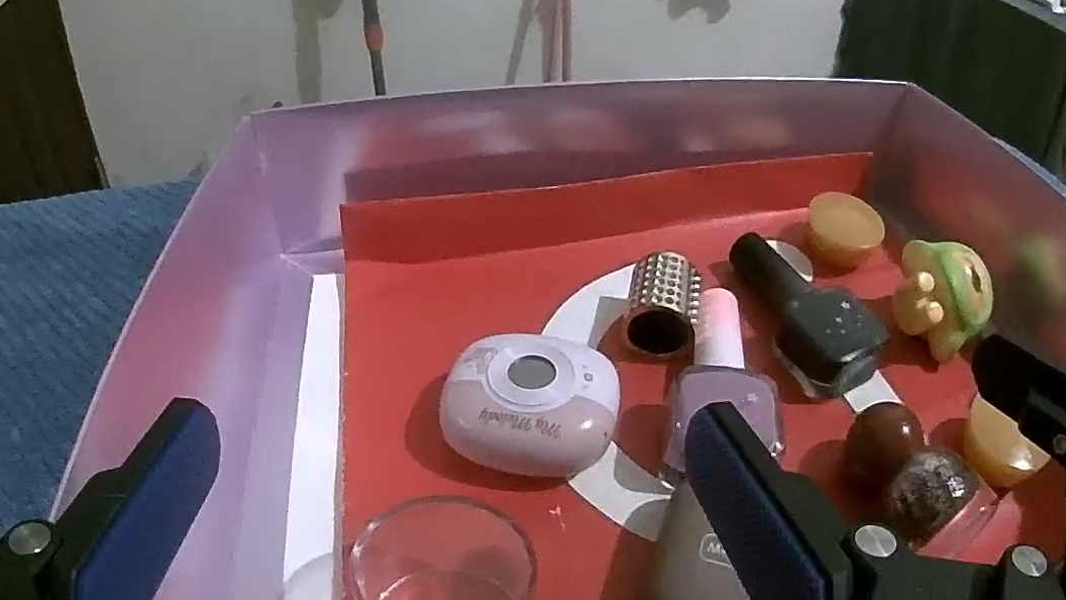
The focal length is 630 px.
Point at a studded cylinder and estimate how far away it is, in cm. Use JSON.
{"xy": [661, 304], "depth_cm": 19.3}
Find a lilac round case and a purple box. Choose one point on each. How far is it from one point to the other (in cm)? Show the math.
Lilac round case: at (530, 405), depth ≈ 16.3 cm
Purple box: at (172, 360), depth ≈ 14.8 cm
Gap in the image plane ≈ 9.5 cm
Depth gap = 16.3 − 14.8 = 1.5 cm
Distance = √(gap in the image plane² + depth gap²) = √(9.5² + 1.5²) = 9.6 cm
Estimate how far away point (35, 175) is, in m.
1.041
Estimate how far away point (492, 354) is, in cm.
18.1
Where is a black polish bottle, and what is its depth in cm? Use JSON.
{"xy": [818, 319], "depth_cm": 18.6}
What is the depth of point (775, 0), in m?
1.219
